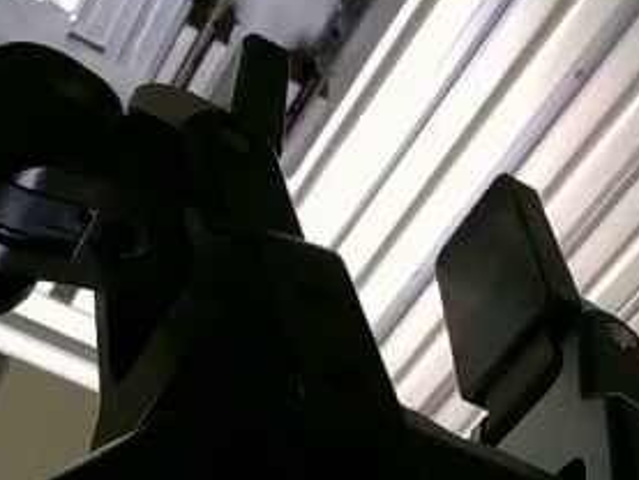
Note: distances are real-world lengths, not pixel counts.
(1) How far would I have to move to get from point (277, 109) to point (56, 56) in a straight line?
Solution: I get 3.3 cm.
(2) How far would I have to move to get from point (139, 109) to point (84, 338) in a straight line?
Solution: I get 27.4 cm.
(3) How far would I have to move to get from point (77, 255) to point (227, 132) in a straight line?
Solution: I get 2.5 cm.
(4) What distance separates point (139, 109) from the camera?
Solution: I'd say 11.9 cm.
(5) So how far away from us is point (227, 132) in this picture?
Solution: 11.6 cm or so.
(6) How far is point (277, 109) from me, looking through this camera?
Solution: Point (277, 109) sits about 12.9 cm away.
